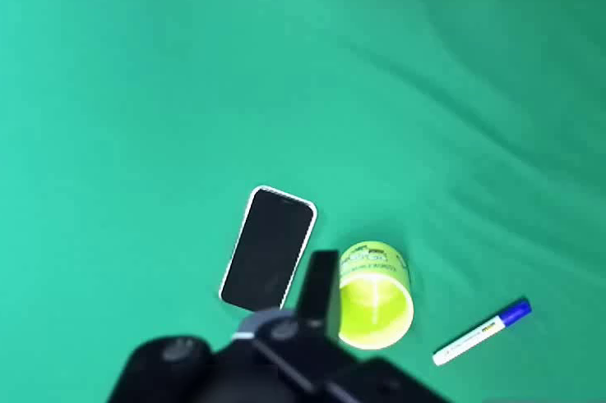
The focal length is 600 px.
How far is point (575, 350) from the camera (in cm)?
74.2
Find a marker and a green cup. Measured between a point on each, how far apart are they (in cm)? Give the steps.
Marker: pixel (476, 336), depth ≈ 72.1 cm
Green cup: pixel (377, 310), depth ≈ 65.6 cm
Difference in the image plane ≈ 12.4 cm
Depth difference = 72.1 - 65.6 = 6.5 cm
Straight-line distance = √(difference in the image plane² + depth difference²) = √(12.4² + 6.5²) = 14.0 cm
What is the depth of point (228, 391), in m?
0.111
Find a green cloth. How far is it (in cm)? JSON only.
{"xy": [603, 110], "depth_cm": 65.7}
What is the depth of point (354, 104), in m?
0.647
